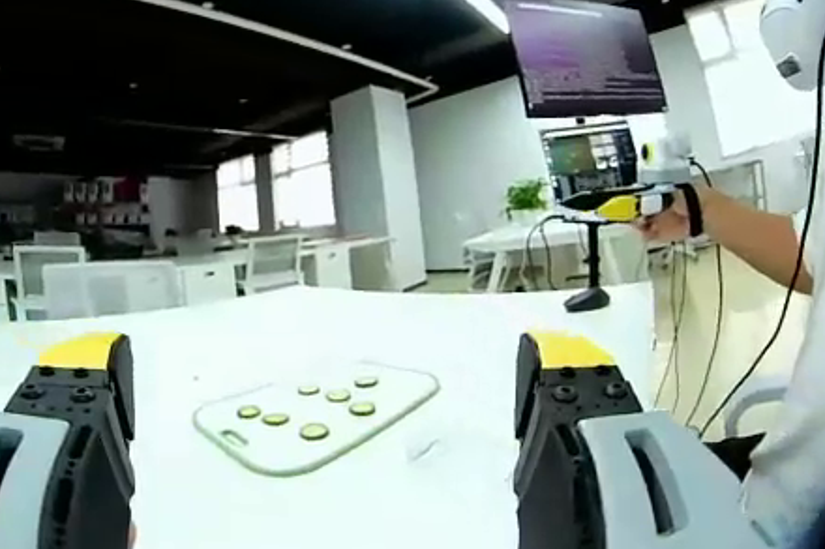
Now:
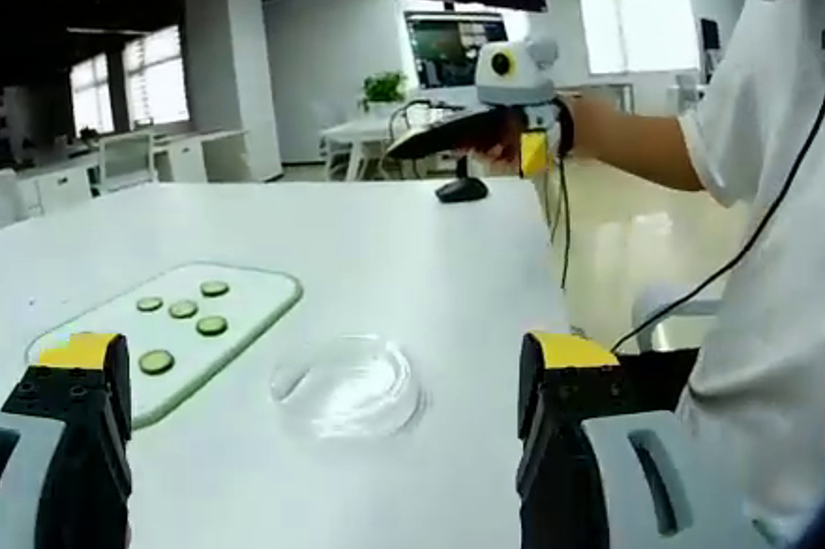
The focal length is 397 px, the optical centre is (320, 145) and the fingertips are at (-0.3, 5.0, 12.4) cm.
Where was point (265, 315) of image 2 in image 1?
[408, 403]
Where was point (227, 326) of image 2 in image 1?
[375, 410]
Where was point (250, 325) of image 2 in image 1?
[394, 410]
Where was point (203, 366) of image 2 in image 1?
[352, 437]
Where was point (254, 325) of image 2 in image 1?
[397, 410]
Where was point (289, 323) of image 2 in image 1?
[428, 410]
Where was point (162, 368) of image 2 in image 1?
[317, 436]
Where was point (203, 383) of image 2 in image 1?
[350, 449]
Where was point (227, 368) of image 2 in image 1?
[372, 440]
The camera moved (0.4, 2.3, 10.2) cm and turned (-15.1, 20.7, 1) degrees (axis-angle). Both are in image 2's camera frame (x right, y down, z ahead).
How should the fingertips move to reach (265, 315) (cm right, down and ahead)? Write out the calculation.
Match in image 1: (408, 403)
Lens distortion: too large to triangulate
Depth by eye ≈ 36.0 cm
Right of the camera ≈ -5.4 cm
Down from the camera ≈ 16.6 cm
From the fingertips = (right, down, depth) − fingertips = (-5.4, 16.6, 36.0) − (-0.3, 5.0, 12.4) = (-5.1, 11.6, 23.6) cm
Is that point where the fingertips would close? no
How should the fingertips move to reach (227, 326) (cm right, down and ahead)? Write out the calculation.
Match in image 1: (375, 410)
Lens distortion: too large to triangulate
Depth by eye ≈ 34.2 cm
Right of the camera ≈ -8.8 cm
Down from the camera ≈ 17.2 cm
From the fingertips = (right, down, depth) − fingertips = (-8.8, 17.2, 34.2) − (-0.3, 5.0, 12.4) = (-8.5, 12.2, 21.8) cm
Is that point where the fingertips would close? no
